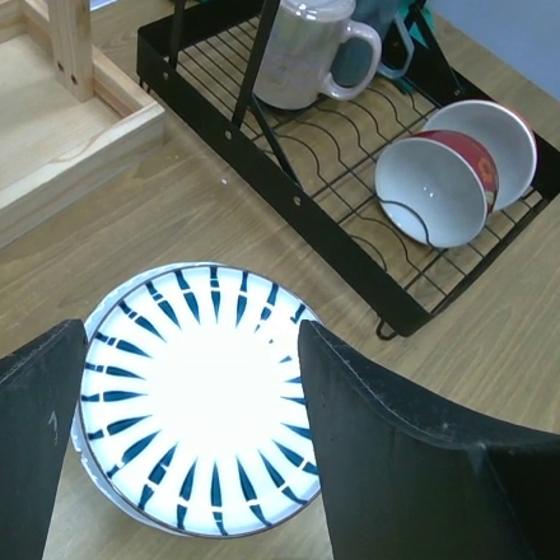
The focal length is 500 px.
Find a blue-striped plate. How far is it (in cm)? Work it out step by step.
Position in the image: (192, 419)
Edges: (194, 265), (199, 535)
Size in pixels = √((199 − 194)² + (535 − 265)²) = 270 px
Real size ≈ 19.9 cm
Depth = focal length × real size ÷ size in pixels = 500 × 19.9 ÷ 270 = 36.9 cm
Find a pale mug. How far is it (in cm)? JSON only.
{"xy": [312, 24], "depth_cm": 45.9}
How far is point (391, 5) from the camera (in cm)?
51.4
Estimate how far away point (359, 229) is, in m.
0.507
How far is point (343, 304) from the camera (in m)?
0.477
